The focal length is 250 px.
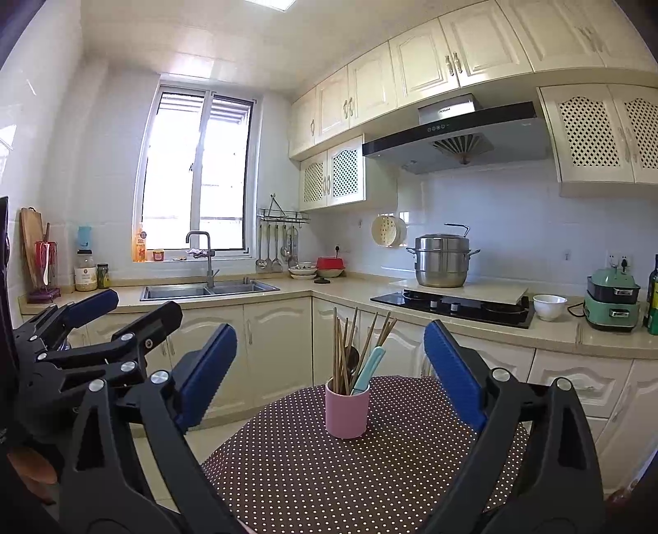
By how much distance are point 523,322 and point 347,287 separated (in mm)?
1037

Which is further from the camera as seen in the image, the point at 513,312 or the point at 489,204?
the point at 489,204

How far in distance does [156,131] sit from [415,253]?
186.9 centimetres

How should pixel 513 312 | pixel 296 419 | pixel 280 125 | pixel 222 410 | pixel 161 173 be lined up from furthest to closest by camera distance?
1. pixel 280 125
2. pixel 161 173
3. pixel 222 410
4. pixel 513 312
5. pixel 296 419

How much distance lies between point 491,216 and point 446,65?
784mm

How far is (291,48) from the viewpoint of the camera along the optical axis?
46.86 inches

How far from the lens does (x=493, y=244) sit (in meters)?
1.116

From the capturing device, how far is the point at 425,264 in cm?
108.0

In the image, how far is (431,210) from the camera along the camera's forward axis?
1422 mm

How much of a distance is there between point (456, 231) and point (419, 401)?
2.956ft

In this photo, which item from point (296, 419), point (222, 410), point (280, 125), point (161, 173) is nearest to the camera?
point (296, 419)

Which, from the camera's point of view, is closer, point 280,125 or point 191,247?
point 191,247

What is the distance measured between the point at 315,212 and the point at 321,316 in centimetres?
92.4

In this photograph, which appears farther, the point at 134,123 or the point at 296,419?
the point at 134,123

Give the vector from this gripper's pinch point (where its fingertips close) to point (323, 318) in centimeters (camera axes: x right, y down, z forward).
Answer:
(-3.7, 31.7, 122.9)

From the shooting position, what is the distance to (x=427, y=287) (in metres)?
1.062

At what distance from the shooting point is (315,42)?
44.74 inches

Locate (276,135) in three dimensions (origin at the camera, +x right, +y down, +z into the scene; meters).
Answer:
(-0.426, -0.940, 1.830)

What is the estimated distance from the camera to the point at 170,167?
144.6 centimetres

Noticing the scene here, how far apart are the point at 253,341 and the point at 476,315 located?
1.044 meters

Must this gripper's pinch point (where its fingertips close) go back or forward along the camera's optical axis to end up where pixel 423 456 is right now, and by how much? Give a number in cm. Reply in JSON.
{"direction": "forward", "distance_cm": 17.2}

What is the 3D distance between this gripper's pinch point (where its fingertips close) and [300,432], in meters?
0.394

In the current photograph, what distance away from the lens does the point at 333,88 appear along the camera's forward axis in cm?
145.4

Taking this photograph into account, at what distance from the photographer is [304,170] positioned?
1929 millimetres

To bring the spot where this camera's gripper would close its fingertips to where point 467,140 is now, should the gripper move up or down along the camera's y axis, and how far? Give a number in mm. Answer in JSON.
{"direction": "up", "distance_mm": 541}

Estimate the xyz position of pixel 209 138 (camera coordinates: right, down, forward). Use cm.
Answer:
(-90.0, -86.5, 160.6)

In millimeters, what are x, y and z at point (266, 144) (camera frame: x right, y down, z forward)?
(-489, -842, 1786)
